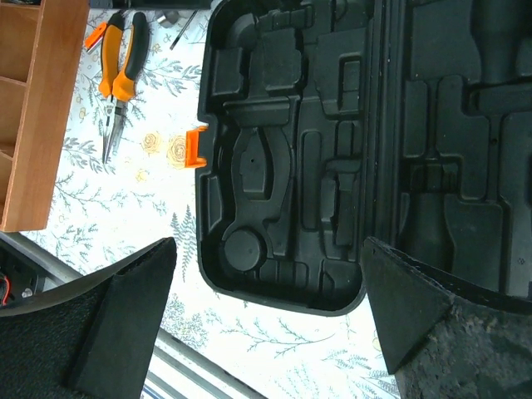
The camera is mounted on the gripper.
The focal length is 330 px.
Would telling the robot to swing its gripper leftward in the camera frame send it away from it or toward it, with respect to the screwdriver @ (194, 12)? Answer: toward it
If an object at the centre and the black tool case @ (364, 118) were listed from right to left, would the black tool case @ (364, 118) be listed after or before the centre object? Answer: before
